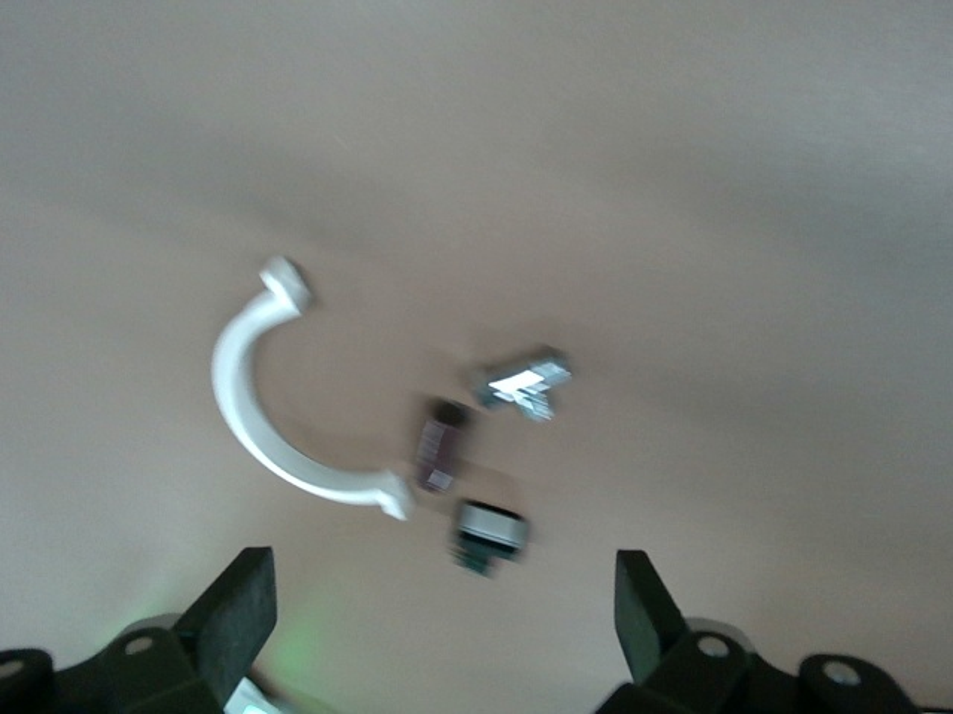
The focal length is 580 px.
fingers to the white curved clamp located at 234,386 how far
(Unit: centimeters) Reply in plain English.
Distance is 29 centimeters.
